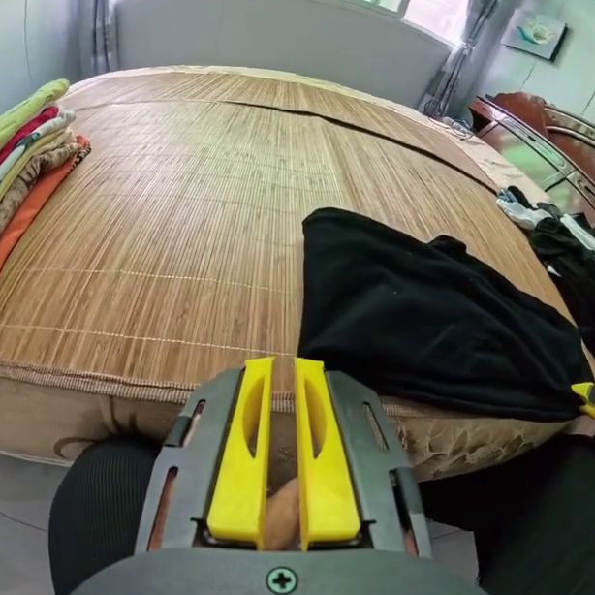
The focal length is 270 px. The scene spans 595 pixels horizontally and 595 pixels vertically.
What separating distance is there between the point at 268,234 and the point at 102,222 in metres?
0.226

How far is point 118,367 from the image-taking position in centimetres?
19.9

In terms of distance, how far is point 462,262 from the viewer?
409 millimetres

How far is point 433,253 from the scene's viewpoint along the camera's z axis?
36.9 cm

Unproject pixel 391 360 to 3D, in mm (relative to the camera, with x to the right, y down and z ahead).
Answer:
(92, 57, 251)

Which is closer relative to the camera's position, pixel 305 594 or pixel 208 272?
pixel 305 594

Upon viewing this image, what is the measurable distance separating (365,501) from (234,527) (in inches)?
1.38

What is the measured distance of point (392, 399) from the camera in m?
0.241

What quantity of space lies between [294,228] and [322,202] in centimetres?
9.9

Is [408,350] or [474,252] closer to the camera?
[408,350]

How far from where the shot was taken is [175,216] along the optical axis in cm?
34.4

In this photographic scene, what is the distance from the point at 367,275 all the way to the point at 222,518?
0.954ft

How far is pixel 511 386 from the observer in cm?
28.6

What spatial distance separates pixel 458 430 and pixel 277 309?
25.9cm

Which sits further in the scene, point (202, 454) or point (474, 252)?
point (474, 252)

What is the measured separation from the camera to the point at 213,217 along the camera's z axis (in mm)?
358

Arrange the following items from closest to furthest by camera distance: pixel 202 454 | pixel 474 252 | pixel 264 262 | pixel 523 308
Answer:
pixel 202 454 → pixel 264 262 → pixel 523 308 → pixel 474 252

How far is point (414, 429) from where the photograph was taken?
250 mm

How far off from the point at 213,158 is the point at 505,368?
0.576 m

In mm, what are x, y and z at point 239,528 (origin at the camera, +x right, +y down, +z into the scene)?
(-14, 54, 48)

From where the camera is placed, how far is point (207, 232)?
33.6cm

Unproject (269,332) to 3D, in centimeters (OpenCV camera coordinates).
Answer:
(-2.7, 3.3, 26.1)

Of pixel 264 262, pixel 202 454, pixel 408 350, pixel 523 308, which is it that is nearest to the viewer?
pixel 202 454
